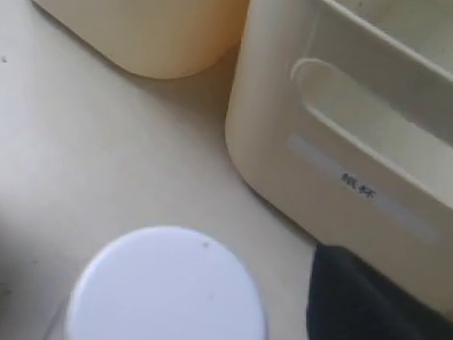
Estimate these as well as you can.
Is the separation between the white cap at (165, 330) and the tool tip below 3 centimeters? yep
